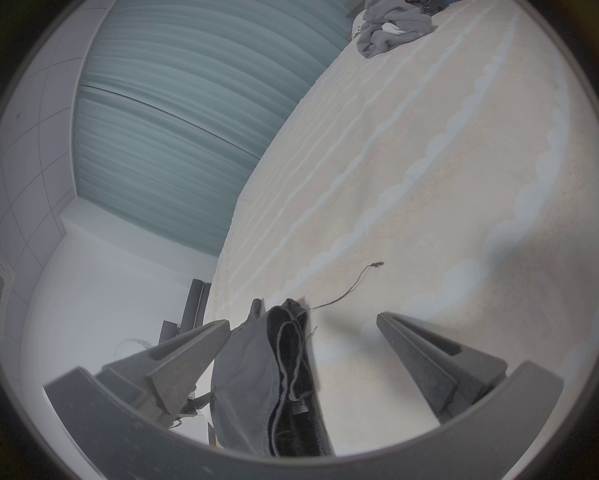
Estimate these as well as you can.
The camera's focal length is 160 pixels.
Estimate how far from the lens the spot at (x=209, y=116) is.
A: 2.111 metres
B: 1.065 metres
C: 0.537 metres
D: 0.271 metres
Answer:
B: 1.065 metres
Estimate how far from the lens the spot at (x=385, y=216) is.
A: 0.219 metres
B: 0.055 metres
C: 0.436 metres
D: 0.110 metres
Answer:
D: 0.110 metres
Estimate how far from the lens the spot at (x=197, y=237) is.
A: 0.223 metres
B: 1.971 metres
C: 0.461 metres
D: 0.953 metres
Answer:
B: 1.971 metres
Estimate how far from the lens the spot at (x=413, y=197) is.
A: 0.026 metres
B: 0.013 metres
C: 0.095 metres
D: 0.049 metres
Answer:
C: 0.095 metres
Estimate how far from the lens the spot at (x=232, y=258) is.
A: 0.497 metres
B: 0.188 metres
C: 0.306 metres
D: 0.116 metres
Answer:
A: 0.497 metres
Estimate how far from the lens the spot at (x=396, y=327) is.
A: 0.031 metres
B: 0.067 metres
Answer:
B: 0.067 metres
Less than 0.2 metres from the camera: is that where the spot at (x=376, y=237) is?
A: Yes
B: No
Answer:
A: Yes
